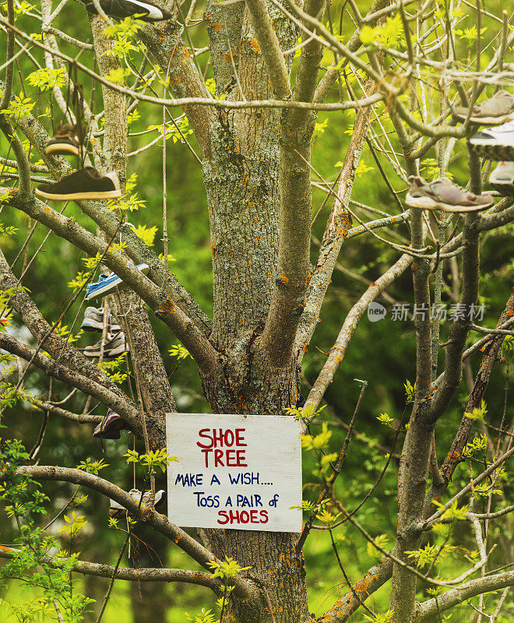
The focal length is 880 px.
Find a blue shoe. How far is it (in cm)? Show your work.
Position in the image: (109, 283)
Endpoints: (86, 293), (148, 265)
Size in pixels = √((148 - 86)² + (293 - 265)²) = 68 px
Real size ≈ 28.1 cm
Distance from the camera = focal length × real size / size in pixels = 880 × 28.1 / 68 = 363.6 cm
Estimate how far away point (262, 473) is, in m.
3.473
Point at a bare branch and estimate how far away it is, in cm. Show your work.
Position in the image: (136, 512)
Endpoints: (19, 467), (251, 589)
Size in pixels = √((251 - 19)² + (589 - 467)²) = 262 px
Real size ≈ 97.9 cm
Distance from the camera = focal length × real size / size in pixels = 880 × 97.9 / 262 = 328.8 cm
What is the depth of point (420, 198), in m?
2.586
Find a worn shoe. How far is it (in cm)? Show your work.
Position in the image: (445, 196)
Endpoints: (408, 191), (492, 203)
Size in pixels = √((492 - 408)² + (203 - 191)²) = 85 px
Real size ≈ 24.7 cm
Distance from the camera = focal length × real size / size in pixels = 880 × 24.7 / 85 = 255.7 cm
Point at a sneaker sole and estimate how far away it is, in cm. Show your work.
Position in the image: (441, 205)
Endpoints: (405, 201), (493, 204)
Size in pixels = √((493 - 405)² + (204 - 201)²) = 88 px
Real size ≈ 25.6 cm
Distance from the camera = focal length × real size / size in pixels = 880 × 25.6 / 88 = 256.0 cm
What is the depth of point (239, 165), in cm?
351.8
